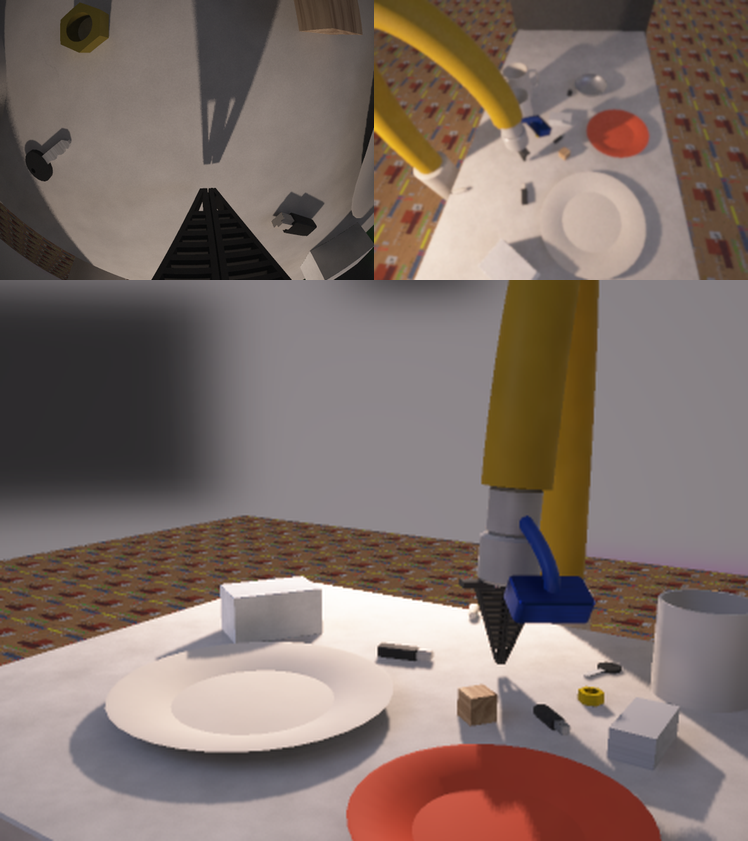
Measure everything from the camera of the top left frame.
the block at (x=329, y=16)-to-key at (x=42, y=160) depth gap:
4.2 cm
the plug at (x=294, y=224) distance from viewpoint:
11.1 cm
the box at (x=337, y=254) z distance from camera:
14.1 cm
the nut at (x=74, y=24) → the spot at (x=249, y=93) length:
8.6 cm
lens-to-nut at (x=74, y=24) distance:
5.5 cm
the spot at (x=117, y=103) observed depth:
7.7 cm
